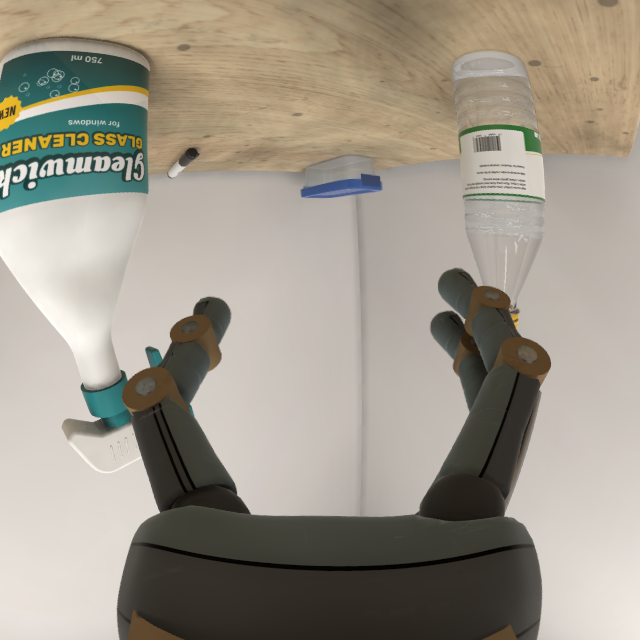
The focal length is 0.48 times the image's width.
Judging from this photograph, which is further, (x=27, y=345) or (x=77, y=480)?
(x=77, y=480)

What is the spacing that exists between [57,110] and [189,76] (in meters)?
0.12

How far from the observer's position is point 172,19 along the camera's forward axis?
97 millimetres

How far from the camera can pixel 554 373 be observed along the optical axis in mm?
491

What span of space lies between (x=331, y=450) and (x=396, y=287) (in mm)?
561

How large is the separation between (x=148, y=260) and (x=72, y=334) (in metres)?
0.44

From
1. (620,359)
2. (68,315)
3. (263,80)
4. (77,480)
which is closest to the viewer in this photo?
(68,315)

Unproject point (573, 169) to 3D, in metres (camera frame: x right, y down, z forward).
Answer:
(0.450, -0.267, 0.371)

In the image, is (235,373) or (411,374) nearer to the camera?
(235,373)

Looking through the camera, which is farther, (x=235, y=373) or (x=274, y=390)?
(x=274, y=390)

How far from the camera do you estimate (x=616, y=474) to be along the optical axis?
14.79 inches

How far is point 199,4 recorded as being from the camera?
91mm

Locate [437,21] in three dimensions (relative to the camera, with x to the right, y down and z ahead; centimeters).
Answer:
(7.1, -17.9, 11.4)

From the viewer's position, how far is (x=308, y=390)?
0.83 m

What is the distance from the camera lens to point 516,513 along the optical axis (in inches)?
23.18

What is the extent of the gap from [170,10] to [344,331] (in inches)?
32.39

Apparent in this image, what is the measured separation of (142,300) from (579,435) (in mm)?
922

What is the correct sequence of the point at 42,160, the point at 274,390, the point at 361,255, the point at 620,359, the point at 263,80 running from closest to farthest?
1. the point at 42,160
2. the point at 263,80
3. the point at 620,359
4. the point at 274,390
5. the point at 361,255

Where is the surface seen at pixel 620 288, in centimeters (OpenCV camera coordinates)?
(52.5, -5.5, 35.6)

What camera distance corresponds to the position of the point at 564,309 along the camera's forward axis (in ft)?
1.49

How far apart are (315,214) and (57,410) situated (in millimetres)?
727

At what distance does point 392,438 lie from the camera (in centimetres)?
91.6

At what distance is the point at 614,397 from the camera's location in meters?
0.39
